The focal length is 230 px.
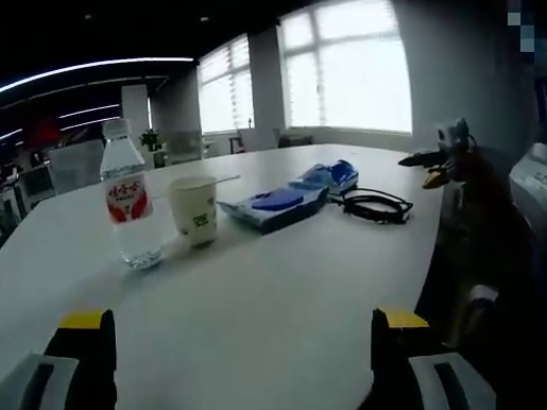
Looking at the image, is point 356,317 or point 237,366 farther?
point 356,317

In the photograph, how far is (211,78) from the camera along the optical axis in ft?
13.268

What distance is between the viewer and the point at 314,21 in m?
2.275

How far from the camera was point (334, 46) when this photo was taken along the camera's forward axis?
89.04 inches

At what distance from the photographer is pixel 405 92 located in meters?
1.892

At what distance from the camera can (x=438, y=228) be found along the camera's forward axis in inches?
12.16

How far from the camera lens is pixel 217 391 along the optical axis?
10.3 cm

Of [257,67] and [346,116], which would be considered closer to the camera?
[346,116]

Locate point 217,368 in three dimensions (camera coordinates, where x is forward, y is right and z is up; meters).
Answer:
(0.121, -0.036, -0.112)

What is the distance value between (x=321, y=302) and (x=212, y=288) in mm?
106

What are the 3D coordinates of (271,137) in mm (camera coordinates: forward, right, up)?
(2223, -14, 685)

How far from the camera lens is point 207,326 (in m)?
0.159

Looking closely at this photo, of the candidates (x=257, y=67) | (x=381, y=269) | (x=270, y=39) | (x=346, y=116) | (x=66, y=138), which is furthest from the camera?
(x=66, y=138)

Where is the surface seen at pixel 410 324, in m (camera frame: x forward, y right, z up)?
(0.075, 0.062, -0.051)

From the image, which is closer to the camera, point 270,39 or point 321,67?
point 321,67

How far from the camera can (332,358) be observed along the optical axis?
5.06 inches

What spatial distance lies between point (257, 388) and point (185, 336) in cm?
7.3

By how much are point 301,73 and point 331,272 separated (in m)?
3.155

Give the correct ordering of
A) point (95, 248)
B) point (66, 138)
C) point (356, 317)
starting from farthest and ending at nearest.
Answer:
point (66, 138)
point (95, 248)
point (356, 317)

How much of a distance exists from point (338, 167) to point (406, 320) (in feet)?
1.603

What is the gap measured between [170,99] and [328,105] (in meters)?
4.805

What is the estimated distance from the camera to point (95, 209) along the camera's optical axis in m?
0.450

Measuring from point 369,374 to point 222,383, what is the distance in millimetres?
98
